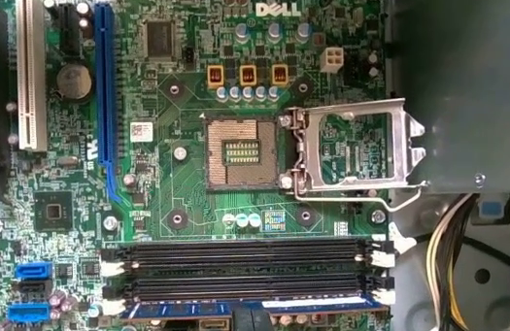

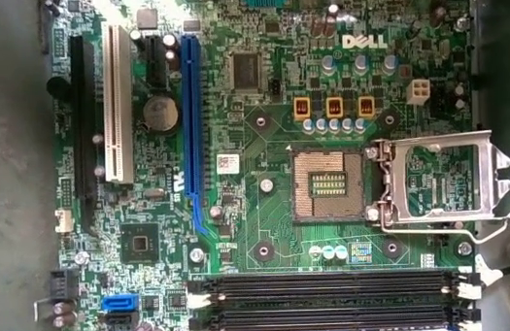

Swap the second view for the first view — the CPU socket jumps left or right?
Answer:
left
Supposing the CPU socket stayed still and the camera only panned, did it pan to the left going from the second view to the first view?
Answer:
no
